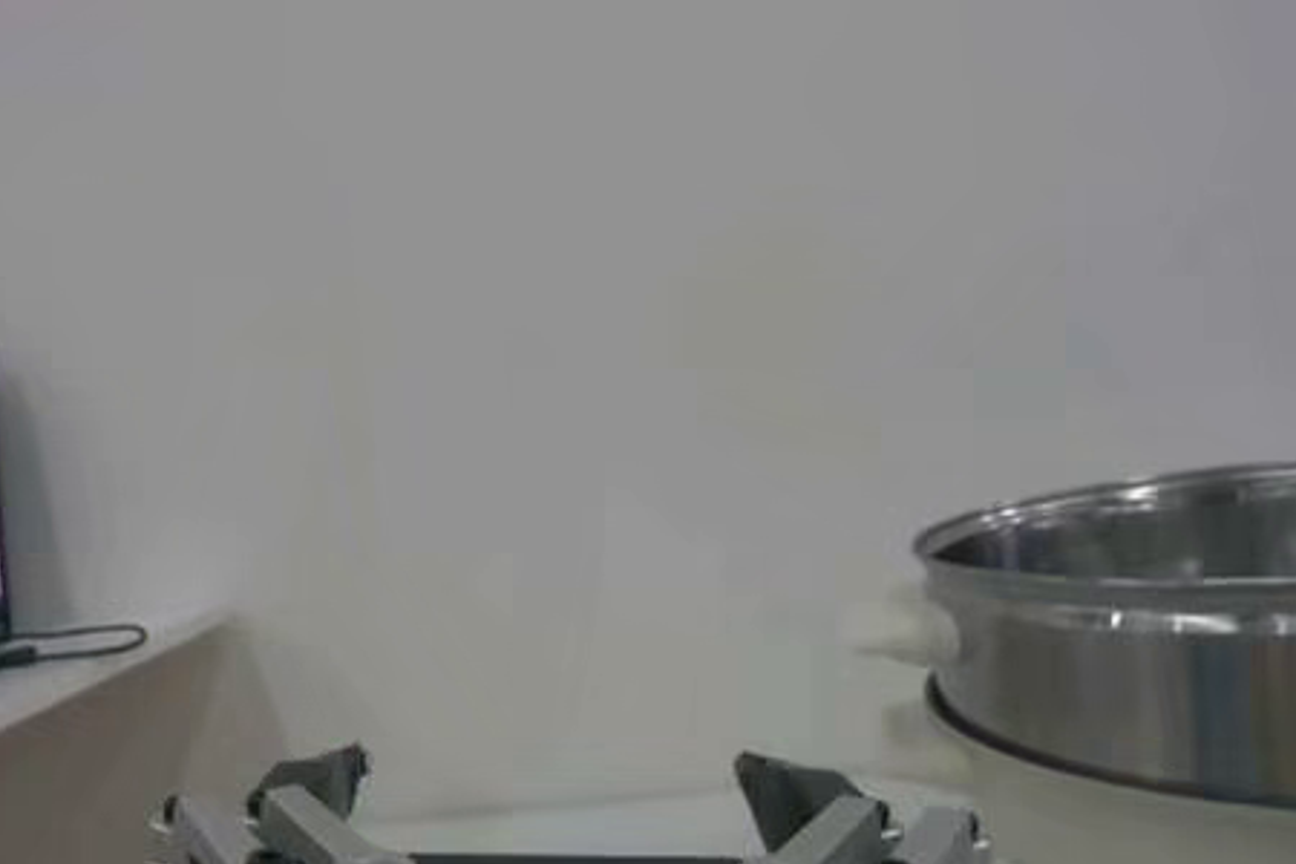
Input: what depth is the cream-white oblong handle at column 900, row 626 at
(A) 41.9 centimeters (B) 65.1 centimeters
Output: (A) 41.9 centimeters
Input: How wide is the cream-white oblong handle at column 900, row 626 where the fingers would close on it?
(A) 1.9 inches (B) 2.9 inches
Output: (A) 1.9 inches
